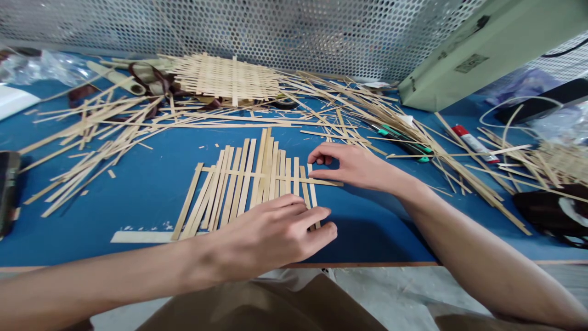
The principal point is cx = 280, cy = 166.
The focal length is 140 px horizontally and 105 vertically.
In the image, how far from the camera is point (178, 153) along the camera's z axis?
26.5 centimetres

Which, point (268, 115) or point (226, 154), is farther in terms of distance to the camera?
point (268, 115)

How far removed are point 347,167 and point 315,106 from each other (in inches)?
9.97

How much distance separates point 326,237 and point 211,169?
21.7cm

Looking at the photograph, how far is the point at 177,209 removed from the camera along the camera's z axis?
217 mm

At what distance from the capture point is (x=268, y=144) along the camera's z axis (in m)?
0.288

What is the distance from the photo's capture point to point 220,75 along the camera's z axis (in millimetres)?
318

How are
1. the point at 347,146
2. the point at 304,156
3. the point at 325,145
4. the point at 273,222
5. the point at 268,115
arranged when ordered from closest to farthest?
the point at 273,222, the point at 347,146, the point at 325,145, the point at 304,156, the point at 268,115

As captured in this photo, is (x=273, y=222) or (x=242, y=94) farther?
(x=242, y=94)

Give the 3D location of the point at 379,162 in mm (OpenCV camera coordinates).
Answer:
(136, -7, 199)

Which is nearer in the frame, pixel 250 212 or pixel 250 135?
pixel 250 212

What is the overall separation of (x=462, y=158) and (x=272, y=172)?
44.1 centimetres

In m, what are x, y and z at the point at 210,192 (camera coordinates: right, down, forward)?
(-0.112, 0.056, 0.234)

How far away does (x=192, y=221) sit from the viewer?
0.690 feet

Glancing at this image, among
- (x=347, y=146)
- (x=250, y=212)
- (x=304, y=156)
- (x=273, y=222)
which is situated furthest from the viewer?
(x=304, y=156)

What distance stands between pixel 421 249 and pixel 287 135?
13.37 inches

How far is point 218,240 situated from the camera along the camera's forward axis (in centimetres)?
14.5

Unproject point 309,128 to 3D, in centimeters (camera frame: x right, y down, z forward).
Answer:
(6.4, -11.2, 32.6)

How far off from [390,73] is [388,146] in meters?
0.324

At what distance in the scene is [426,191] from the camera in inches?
7.10

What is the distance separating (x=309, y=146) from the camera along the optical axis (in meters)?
0.299

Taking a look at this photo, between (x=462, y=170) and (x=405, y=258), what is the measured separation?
25.3cm

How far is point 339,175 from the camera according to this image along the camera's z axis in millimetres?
224
